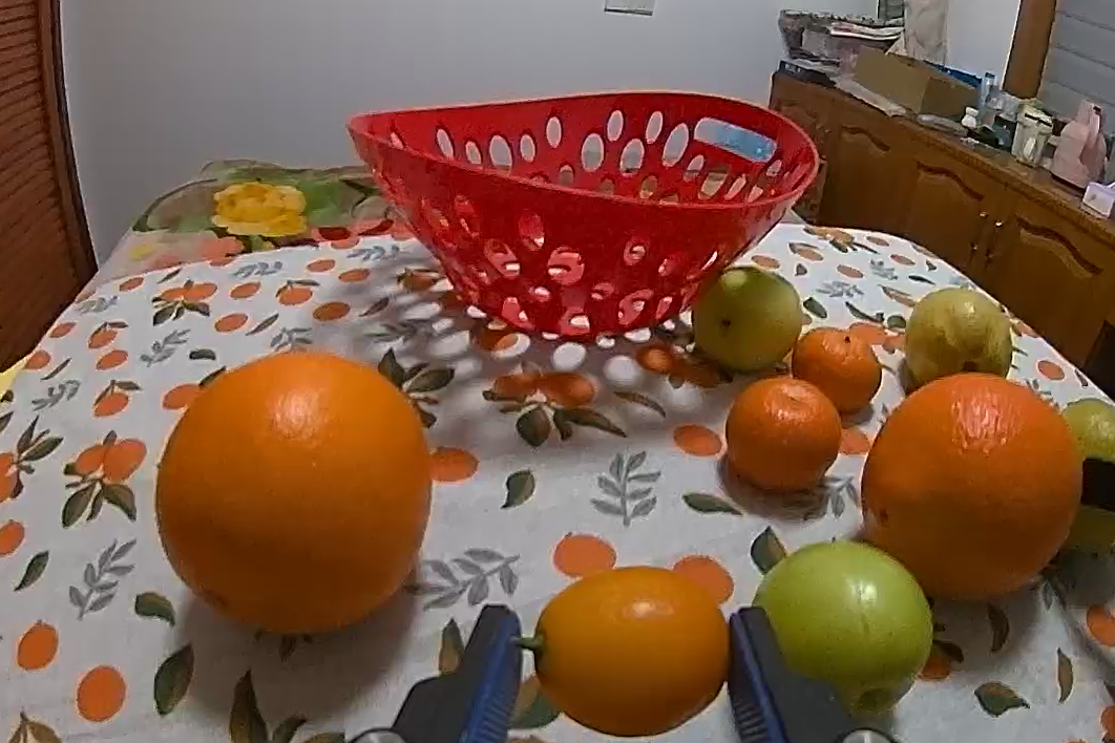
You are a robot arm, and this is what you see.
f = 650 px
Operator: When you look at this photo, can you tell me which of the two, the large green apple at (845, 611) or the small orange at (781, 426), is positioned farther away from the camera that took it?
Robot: The small orange.
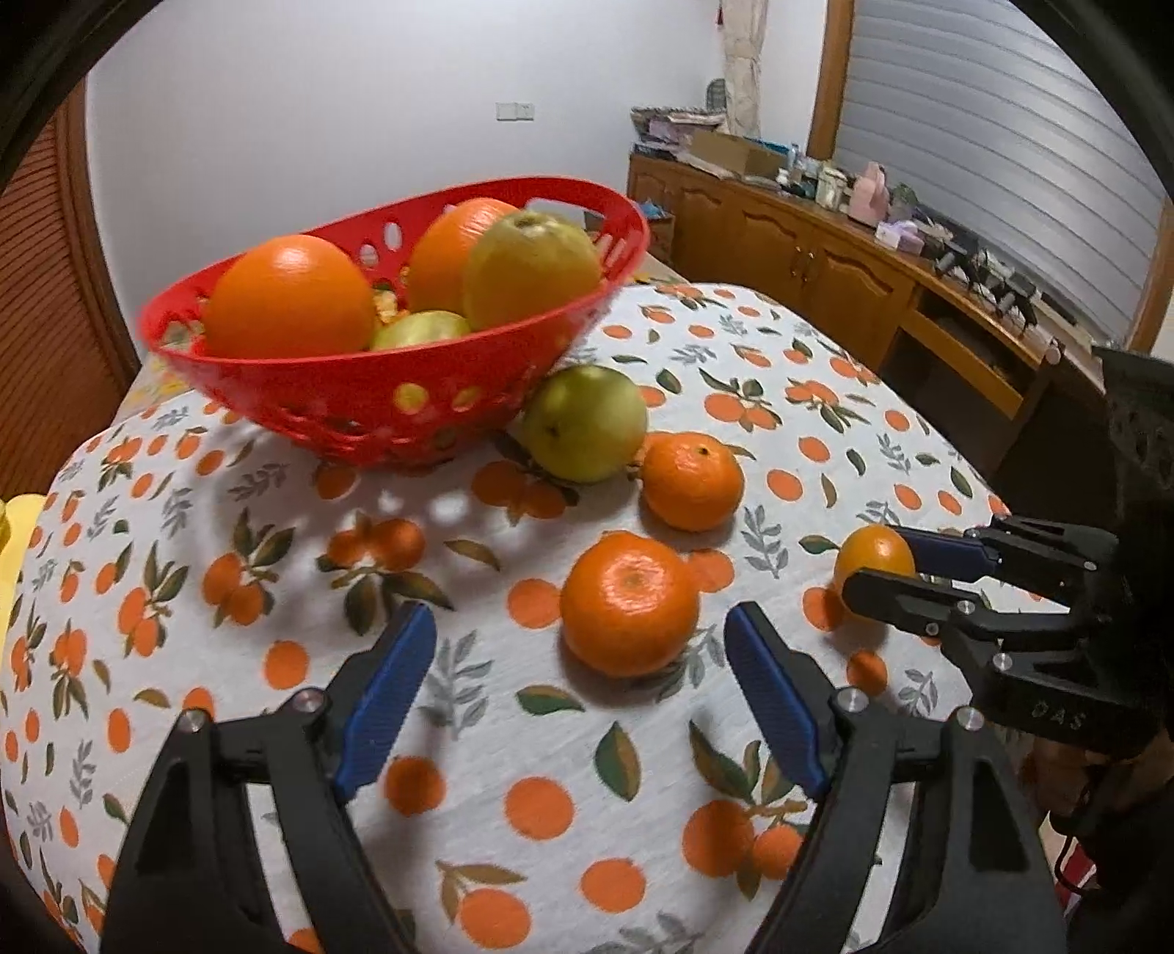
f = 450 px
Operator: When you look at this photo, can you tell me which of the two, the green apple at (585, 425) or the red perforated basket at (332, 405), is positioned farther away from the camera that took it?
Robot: The green apple.
